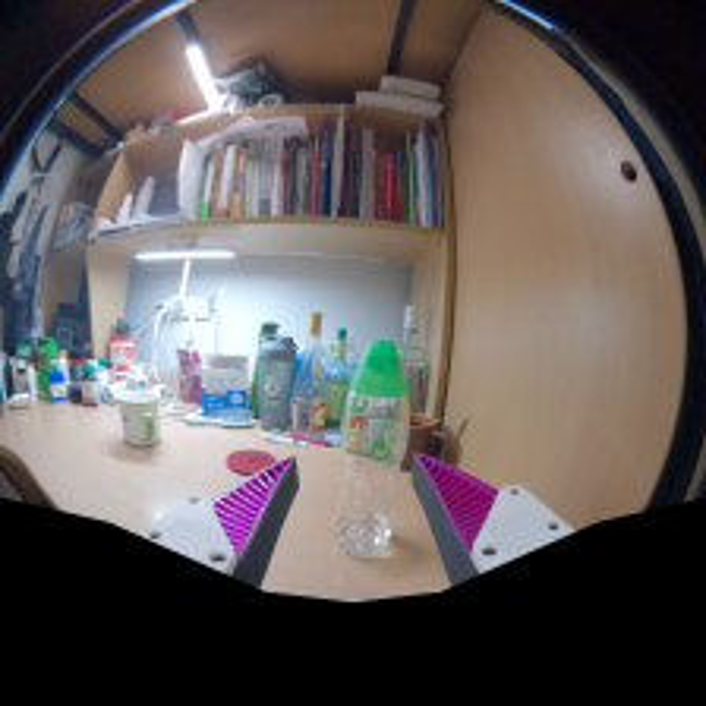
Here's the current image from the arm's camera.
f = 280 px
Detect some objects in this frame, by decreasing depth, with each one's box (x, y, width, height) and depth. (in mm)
1. blue and white box: [202, 353, 47, 66]; 630 mm
2. clear plastic bottle: [397, 306, 32, 107]; 599 mm
3. clear plastic bottle: [293, 312, 32, 123]; 589 mm
4. gray shaker bottle: [258, 334, 38, 98]; 582 mm
5. red round coaster: [227, 451, 50, 25]; 421 mm
6. white mug: [117, 391, 44, 57]; 365 mm
7. clear plastic bottle: [334, 340, 76, 218]; 226 mm

